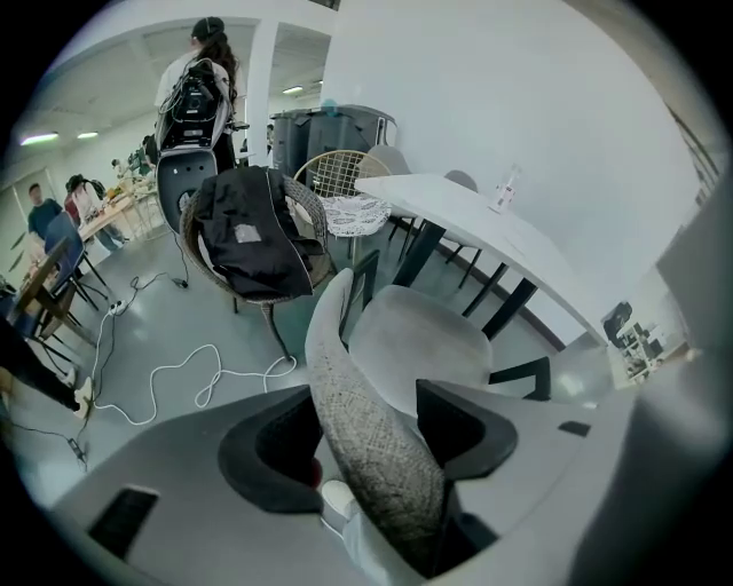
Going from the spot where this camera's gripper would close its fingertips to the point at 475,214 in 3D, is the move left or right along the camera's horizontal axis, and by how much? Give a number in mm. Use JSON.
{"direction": "right", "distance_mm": 263}

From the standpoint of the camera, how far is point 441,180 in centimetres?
65.0

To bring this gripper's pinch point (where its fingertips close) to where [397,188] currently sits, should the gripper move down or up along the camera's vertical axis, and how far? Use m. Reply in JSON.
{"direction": "up", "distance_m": 0.303}

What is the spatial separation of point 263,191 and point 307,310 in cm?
63.8

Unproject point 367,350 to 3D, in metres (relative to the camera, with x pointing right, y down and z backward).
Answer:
(-0.008, 0.146, -0.440)

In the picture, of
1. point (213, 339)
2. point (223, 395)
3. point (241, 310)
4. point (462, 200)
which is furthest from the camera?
point (241, 310)

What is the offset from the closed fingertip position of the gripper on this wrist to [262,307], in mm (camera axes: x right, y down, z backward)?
(-354, -15, -392)

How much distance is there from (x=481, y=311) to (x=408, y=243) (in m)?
0.83

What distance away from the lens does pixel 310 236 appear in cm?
77.4

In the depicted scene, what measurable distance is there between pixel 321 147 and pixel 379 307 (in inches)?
55.32

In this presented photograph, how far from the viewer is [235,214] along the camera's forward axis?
0.51 m

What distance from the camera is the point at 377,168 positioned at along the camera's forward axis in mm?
1056

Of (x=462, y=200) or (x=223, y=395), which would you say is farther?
(x=223, y=395)

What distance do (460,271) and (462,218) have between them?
1.44 m

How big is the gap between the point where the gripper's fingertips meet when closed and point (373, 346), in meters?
0.35

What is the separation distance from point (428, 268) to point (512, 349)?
97.2cm

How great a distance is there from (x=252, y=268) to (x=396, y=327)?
46.7 centimetres

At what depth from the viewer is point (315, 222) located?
0.72m

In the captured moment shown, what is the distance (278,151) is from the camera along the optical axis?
1.47 m

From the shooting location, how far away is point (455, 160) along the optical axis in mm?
1119

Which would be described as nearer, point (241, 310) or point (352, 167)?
point (241, 310)

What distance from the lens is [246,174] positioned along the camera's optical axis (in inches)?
19.94

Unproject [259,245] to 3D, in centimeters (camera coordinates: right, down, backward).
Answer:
(-38.8, -17.6, -53.0)

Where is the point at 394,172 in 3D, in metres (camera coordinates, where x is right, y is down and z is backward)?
(0.184, -0.937, -1.136)

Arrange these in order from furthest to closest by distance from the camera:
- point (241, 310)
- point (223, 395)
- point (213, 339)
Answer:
1. point (241, 310)
2. point (213, 339)
3. point (223, 395)

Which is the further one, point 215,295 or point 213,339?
point 215,295

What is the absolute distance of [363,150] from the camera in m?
1.11
